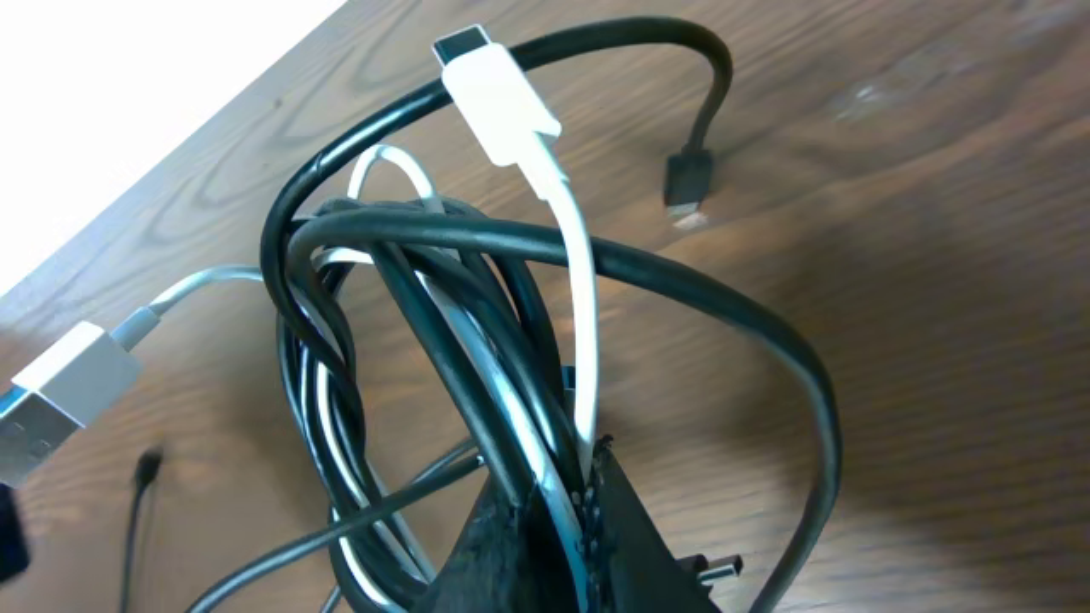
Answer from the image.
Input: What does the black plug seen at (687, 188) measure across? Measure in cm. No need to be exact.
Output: 2 cm
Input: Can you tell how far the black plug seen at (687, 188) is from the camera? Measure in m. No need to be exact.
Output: 0.22 m
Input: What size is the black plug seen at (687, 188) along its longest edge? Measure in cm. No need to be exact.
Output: 3 cm
